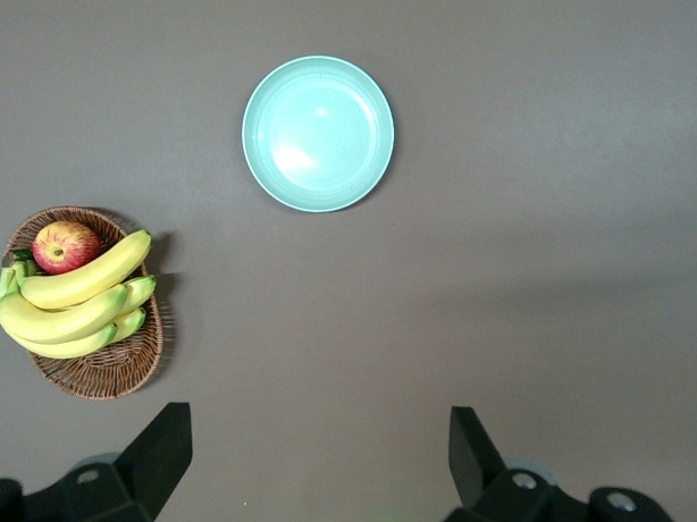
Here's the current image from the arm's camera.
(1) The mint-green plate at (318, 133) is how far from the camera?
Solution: 59.2 cm
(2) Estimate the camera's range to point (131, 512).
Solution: 8.5 cm
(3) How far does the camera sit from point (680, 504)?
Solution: 66.1 cm
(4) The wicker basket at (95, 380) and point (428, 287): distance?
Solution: 50.3 cm
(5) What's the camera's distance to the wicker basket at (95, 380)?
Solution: 63.9 cm
